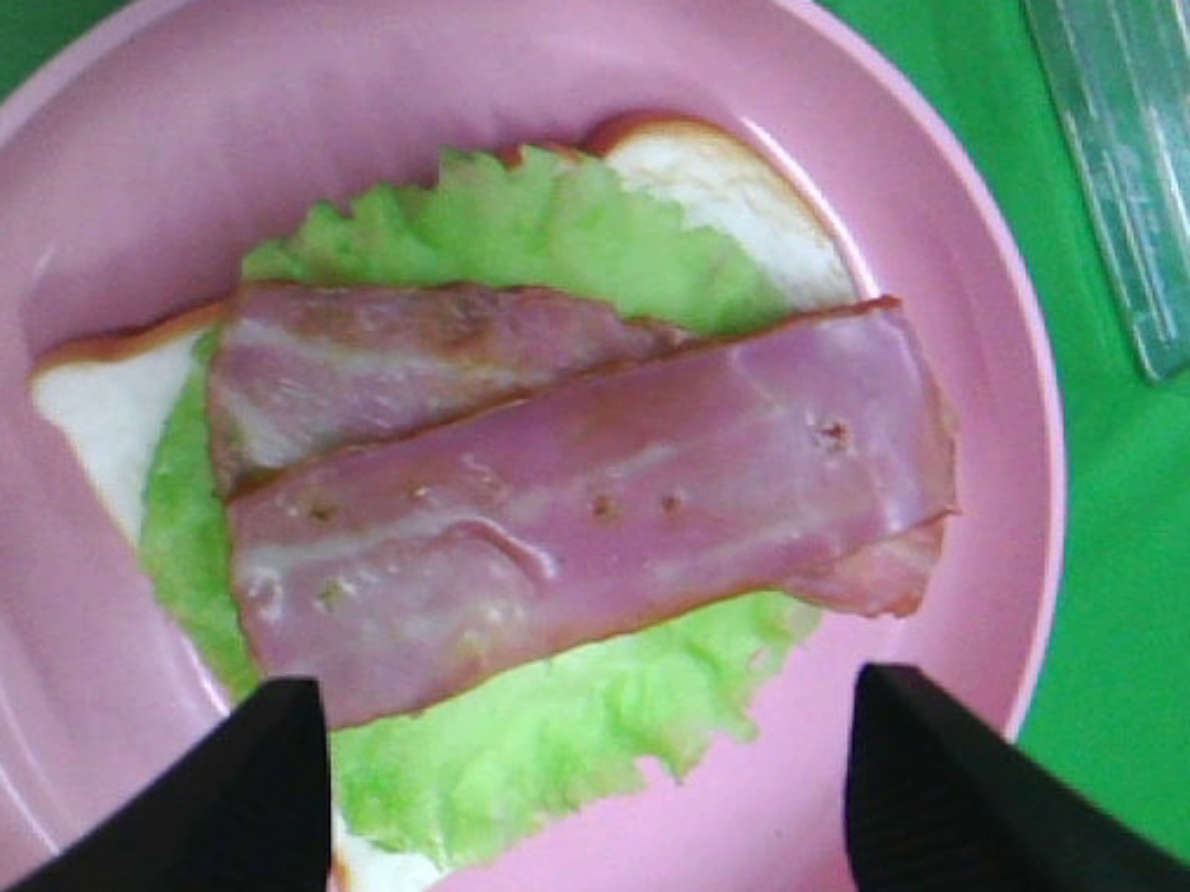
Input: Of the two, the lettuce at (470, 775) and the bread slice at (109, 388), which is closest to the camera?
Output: The bread slice.
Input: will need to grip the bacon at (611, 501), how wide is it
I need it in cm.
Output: 4.4 cm.
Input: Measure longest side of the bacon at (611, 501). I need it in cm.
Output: 12.8 cm.
